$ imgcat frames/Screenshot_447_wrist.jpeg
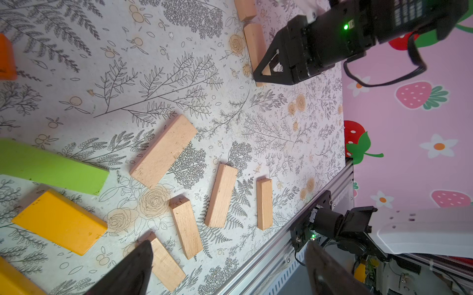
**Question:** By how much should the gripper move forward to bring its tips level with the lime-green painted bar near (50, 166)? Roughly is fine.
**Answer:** Approx. 61 mm

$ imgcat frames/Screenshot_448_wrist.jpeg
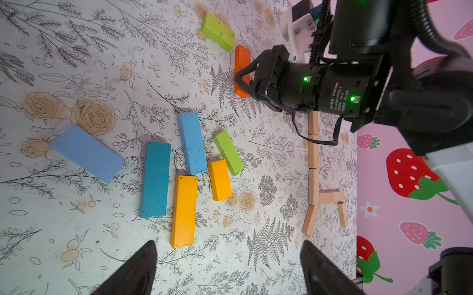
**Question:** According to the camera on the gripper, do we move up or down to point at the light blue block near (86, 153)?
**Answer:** Up

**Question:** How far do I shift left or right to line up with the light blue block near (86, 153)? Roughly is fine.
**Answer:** Left by 149 mm

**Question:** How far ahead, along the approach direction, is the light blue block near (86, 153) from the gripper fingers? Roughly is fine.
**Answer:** Approx. 91 mm

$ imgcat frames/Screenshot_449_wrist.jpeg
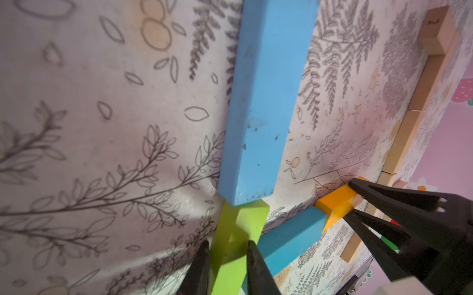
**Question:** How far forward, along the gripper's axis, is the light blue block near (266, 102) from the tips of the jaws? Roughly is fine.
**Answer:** Approx. 6 mm

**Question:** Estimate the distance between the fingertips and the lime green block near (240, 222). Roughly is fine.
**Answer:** Approx. 22 mm

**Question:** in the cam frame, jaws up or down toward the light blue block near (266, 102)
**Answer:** Up

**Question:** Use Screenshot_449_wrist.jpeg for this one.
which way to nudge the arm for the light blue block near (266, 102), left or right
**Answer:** Right

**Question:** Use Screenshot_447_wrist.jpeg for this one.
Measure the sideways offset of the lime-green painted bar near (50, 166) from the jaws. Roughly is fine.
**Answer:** Left by 155 mm

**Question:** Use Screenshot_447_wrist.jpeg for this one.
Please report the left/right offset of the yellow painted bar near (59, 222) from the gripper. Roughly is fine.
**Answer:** Left by 152 mm

